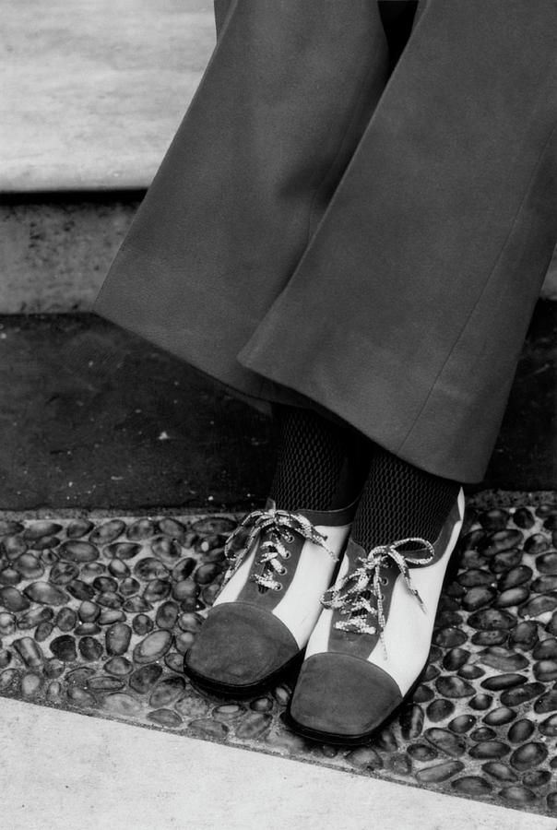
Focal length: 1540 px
In this image, the depth of the two-tone shoe near (373, 635) is roughly 1.20 m.
Along the camera's viewing axis, the shoe sole near (349, 738) is 1.15 m out.
The depth gap between the spot at (193, 226) and the farther spot at (149, 451) is 0.28 m.
The depth of the spot at (528, 545) is 1.35 m.
